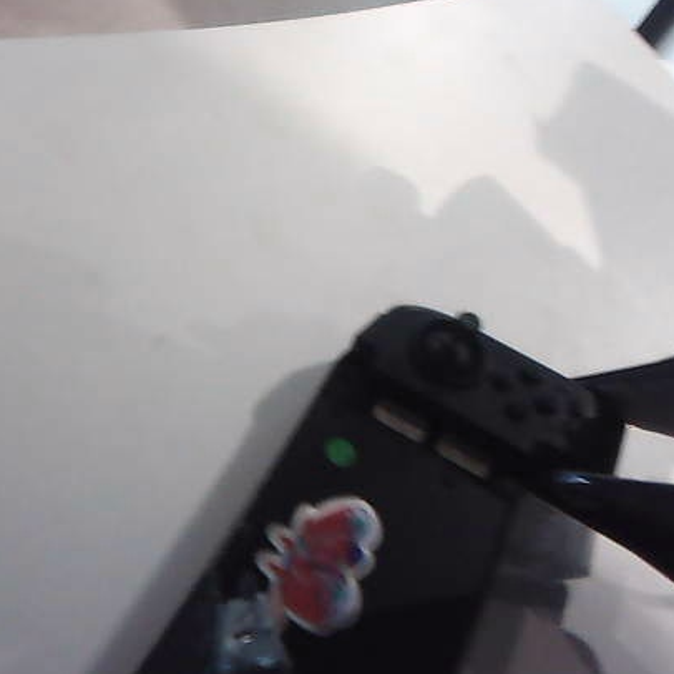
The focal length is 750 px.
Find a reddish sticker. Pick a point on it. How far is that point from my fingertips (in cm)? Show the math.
Where the fingertips would meet: at (224, 602), depth ≈ 9.5 cm
Reddish sticker: at (319, 563), depth ≈ 23.9 cm
Ahead = object depth − fingertip depth = 23.9 − 9.5 = 14.4 cm
Right of the fingertips ≈ 1.6 cm
Down from the fingertips ≈ 4.5 cm
Distance = √(ahead² + right² + down²) = √(14.4² + 1.6² + 4.5²) = 15.2 cm
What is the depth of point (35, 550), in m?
0.237
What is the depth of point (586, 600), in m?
0.289
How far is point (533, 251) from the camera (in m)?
0.390
